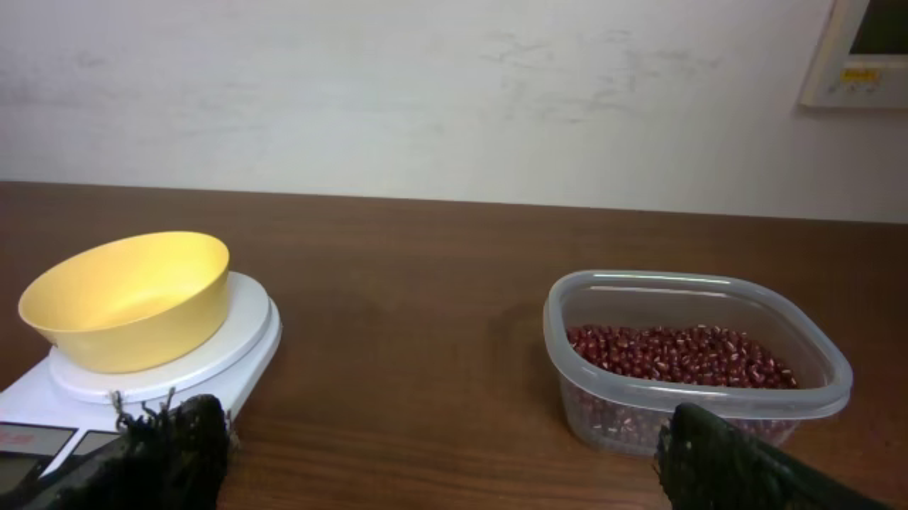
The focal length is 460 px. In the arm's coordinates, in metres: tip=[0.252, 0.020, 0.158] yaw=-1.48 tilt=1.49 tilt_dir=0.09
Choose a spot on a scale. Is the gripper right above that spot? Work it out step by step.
Scale: at (58, 415)
Spot straight below the gripper: below the picture
Offset right in the picture ≈ -0.240 m
Offset up in the picture ≈ 0.128 m
Picture right, in the arm's axes = (cos(yaw), sin(yaw)) = (cos(-1.48), sin(-1.48)) = (0.091, -0.996)
Picture up, in the arm's axes = (-sin(yaw), cos(yaw)) = (0.996, 0.091)
Move = offset right · picture right + offset up · picture up = -0.240 · (0.091, -0.996) + 0.128 · (0.996, 0.091) = (0.106, 0.251) m
Goal = tip + move = (0.252, 0.020) + (0.106, 0.251) = (0.358, 0.271) m
Length of the move = √(0.106² + 0.251²) = 0.272 m
Lined up (within 0.02 m)? 0.272 ≥ 0.02, so no
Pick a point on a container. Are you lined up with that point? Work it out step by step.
Container: at (619, 405)
Spot straight below the gripper: below the picture
Offset right in the picture ≈ 0.091 m
Offset up in the picture ≈ 0.114 m
Picture right, in the arm's axes = (cos(yaw), sin(yaw)) = (cos(-1.48), sin(-1.48)) = (0.091, -0.996)
Picture up, in the arm's axes = (-sin(yaw), cos(yaw)) = (0.996, 0.091)
Move = offset right · picture right + offset up · picture up = 0.091 · (0.091, -0.996) + 0.114 · (0.996, 0.091) = (0.122, -0.080) m
Goal = tip + move = (0.252, 0.020) + (0.122, -0.080) = (0.374, -0.060) m
Length of the move = √(0.122² + (-0.080)²) = 0.146 m
Lined up (within 0.02 m)? 0.146 ≥ 0.02, so no
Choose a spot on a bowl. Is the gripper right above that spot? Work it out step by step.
Bowl: at (124, 305)
Spot straight below the gripper: below the picture
Offset right in the picture ≈ -0.247 m
Offset up in the picture ≈ 0.213 m
Picture right, in the arm's axes = (cos(yaw), sin(yaw)) = (cos(-1.48), sin(-1.48)) = (0.091, -0.996)
Picture up, in the arm's axes = (-sin(yaw), cos(yaw)) = (0.996, 0.091)
Move = offset right · picture right + offset up · picture up = -0.247 · (0.091, -0.996) + 0.213 · (0.996, 0.091) = (0.190, 0.265) m
Goal = tip + move = (0.252, 0.020) + (0.190, 0.265) = (0.442, 0.285) m
Length of the move = √(0.190² + 0.265²) = 0.326 m
Lined up (within 0.02 m)? 0.326 ≥ 0.02, so no
